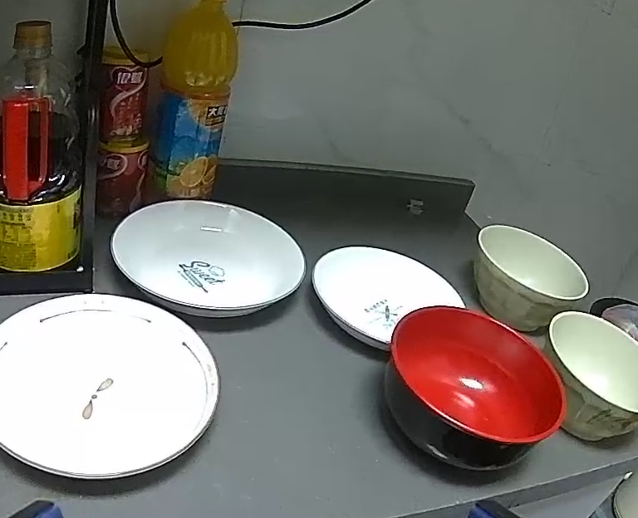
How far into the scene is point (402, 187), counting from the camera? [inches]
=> 35.1 inches
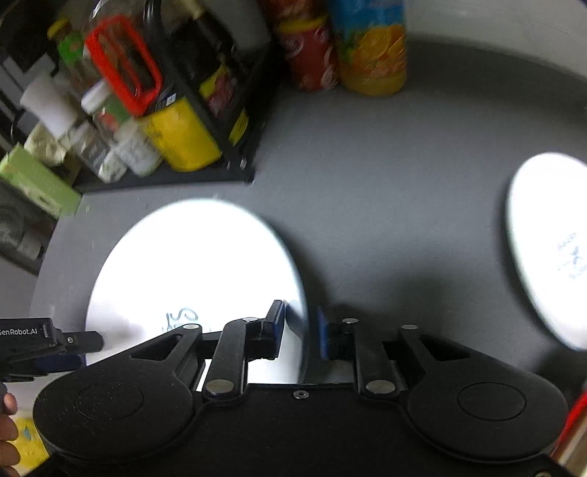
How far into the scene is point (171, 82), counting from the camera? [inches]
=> 7.0 inches
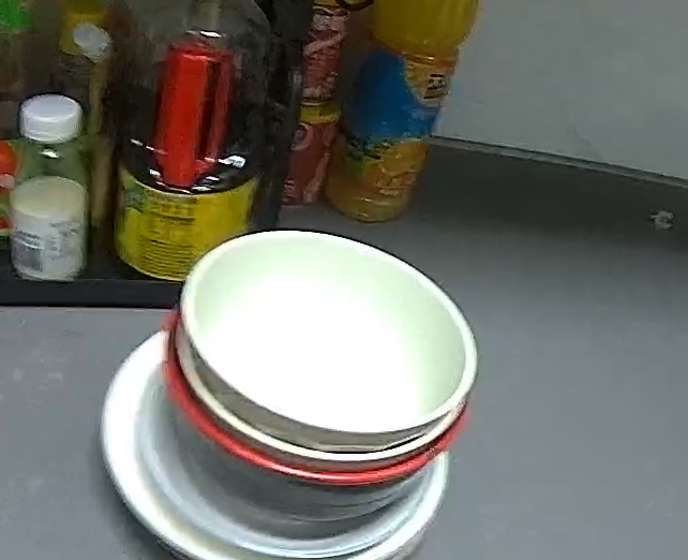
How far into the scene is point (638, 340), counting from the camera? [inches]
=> 26.7 inches
